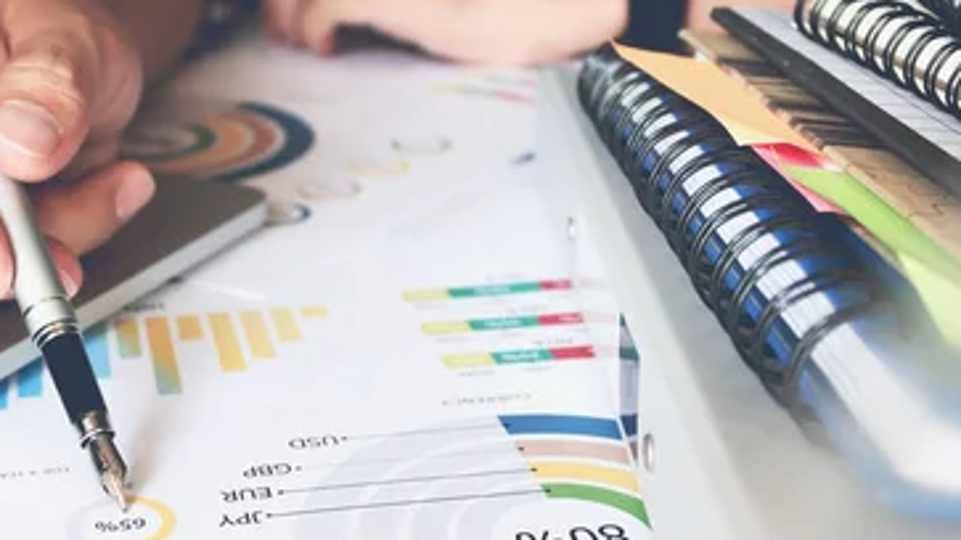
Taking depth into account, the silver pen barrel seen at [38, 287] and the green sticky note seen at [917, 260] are 23 cm apart.
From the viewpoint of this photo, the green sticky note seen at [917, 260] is 47 cm away.
